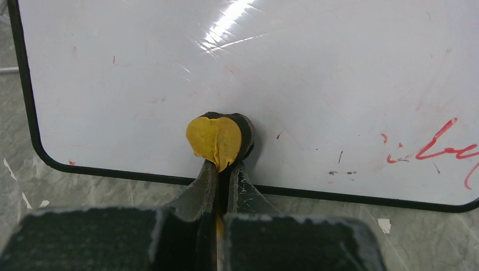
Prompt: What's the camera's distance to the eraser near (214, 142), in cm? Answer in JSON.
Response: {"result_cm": 12.7}

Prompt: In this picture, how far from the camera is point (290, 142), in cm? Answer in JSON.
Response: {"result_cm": 15.8}

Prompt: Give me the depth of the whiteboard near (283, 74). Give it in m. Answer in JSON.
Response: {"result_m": 0.147}

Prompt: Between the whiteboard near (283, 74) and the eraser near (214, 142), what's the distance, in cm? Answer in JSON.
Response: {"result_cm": 6.0}

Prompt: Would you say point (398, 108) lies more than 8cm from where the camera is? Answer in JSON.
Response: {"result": true}

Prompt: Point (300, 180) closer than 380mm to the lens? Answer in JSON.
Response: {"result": true}

